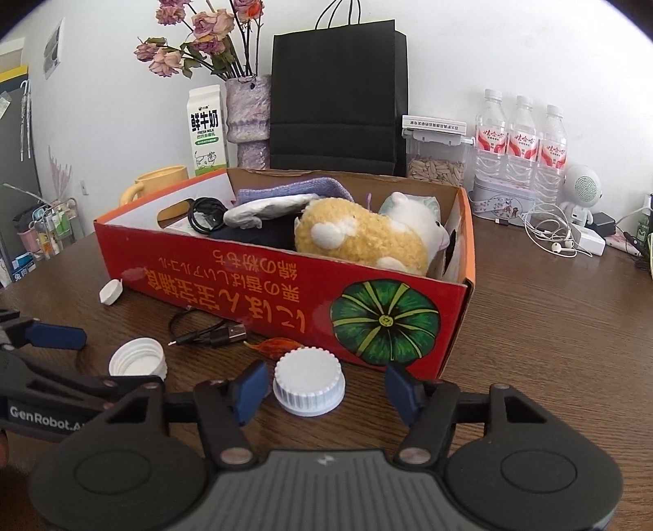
Is the spot at pixel x=157, y=119 or is the spot at pixel x=118, y=408 the farther one from the camera?
The spot at pixel x=157, y=119 is farther.
Depth estimate for the spot at pixel x=453, y=246, please.
The spot at pixel x=453, y=246 sits about 22.9 centimetres away.
nearer the camera? the spot at pixel x=319, y=228 or the spot at pixel x=121, y=456
It's the spot at pixel x=121, y=456.
does the camera sit more than 9 centimetres from the spot at pixel x=211, y=273
yes
please estimate depth for the spot at pixel x=295, y=314
It's 18.0 centimetres away.
how far between the spot at pixel x=157, y=119 and the spot at pixel x=295, y=314
~99.6 centimetres
